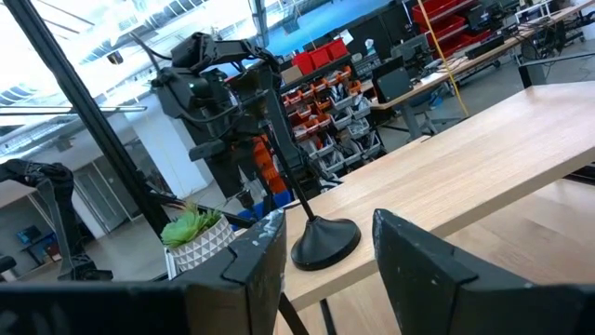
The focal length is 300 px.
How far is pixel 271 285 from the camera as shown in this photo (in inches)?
3.18

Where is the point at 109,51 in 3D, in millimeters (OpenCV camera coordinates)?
(-2080, -1296, 3289)

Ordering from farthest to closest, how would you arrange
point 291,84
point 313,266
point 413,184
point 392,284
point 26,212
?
1. point 26,212
2. point 291,84
3. point 413,184
4. point 313,266
5. point 392,284

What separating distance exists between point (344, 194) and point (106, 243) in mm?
4874

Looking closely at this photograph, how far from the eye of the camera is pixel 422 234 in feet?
0.27

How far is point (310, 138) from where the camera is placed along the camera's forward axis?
244.7cm

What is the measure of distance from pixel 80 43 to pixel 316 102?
8.701 ft

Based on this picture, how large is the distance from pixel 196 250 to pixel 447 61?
265.5 centimetres

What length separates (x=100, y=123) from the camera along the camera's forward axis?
0.66 m

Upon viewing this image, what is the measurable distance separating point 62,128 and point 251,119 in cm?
442.6

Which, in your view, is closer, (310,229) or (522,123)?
(310,229)

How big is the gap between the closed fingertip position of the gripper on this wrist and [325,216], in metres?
0.24

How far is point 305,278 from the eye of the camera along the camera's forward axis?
9.95 inches

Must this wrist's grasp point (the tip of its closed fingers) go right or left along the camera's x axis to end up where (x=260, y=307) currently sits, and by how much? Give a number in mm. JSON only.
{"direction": "left", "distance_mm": 19}

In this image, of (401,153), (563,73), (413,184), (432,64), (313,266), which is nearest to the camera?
(313,266)

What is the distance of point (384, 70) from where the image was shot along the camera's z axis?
7.271ft

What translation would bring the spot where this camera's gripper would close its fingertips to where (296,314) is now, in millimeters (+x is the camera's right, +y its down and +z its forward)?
(-13, 96, 130)

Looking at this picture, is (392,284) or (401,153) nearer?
(392,284)

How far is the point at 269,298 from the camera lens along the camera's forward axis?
7.9 cm

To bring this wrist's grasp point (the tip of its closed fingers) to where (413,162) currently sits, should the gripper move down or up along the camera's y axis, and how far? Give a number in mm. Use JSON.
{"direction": "up", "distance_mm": 28}

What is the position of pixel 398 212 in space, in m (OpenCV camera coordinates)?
(0.093, 0.040, 0.281)

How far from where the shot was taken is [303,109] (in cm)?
246.6

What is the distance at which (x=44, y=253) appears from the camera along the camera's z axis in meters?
3.97

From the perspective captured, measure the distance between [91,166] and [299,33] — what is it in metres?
3.31

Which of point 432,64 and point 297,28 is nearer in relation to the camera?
point 432,64

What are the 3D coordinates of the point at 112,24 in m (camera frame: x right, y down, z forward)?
(-1.948, -1.512, 3.123)

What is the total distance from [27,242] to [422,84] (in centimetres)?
502.5
